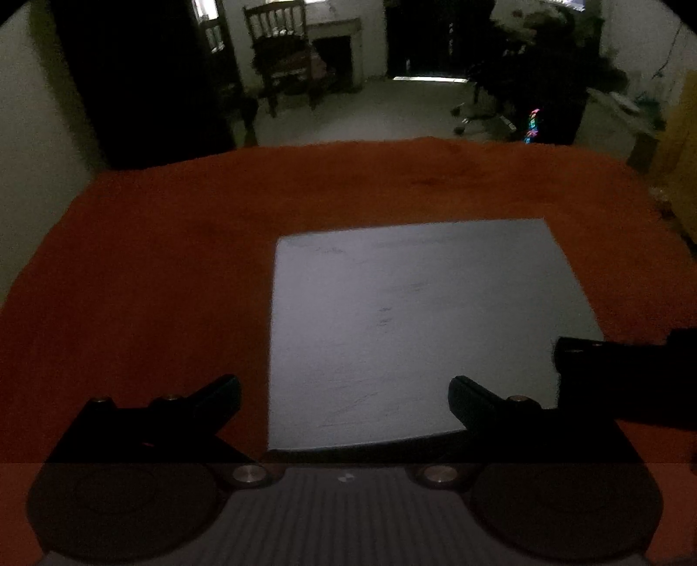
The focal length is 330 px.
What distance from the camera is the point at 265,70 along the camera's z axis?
2090 millimetres

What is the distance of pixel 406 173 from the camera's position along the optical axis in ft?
2.298

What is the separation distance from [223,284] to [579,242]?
701mm

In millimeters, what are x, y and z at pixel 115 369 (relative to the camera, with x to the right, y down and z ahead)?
(-393, 112, 447)

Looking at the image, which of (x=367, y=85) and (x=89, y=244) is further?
(x=367, y=85)

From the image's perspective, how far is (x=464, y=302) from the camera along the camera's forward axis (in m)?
0.323

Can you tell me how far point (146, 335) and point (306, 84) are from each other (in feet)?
8.432

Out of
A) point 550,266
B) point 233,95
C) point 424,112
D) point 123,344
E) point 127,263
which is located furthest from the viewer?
point 424,112

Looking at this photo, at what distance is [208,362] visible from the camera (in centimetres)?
45.1

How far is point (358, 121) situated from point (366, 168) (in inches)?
60.19

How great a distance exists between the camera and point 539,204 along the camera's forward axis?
2.002 ft

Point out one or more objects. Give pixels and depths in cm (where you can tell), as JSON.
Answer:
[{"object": "bare grey-white square mat", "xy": [414, 322]}, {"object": "orange tablecloth", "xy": [152, 261], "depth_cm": 59.0}, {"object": "office chair", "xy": [476, 113], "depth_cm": 183.1}, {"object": "dark cabinet", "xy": [144, 78], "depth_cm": 92.7}, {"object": "wooden chair", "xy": [283, 57], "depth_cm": 200.3}]

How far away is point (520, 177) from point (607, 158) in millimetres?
457

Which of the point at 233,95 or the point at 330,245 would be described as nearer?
the point at 330,245

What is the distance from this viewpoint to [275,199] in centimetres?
67.6

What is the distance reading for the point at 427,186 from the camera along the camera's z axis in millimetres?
660

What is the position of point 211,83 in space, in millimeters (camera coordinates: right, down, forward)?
(-537, -890, 1005)

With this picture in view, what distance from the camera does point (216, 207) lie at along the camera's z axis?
0.680 metres
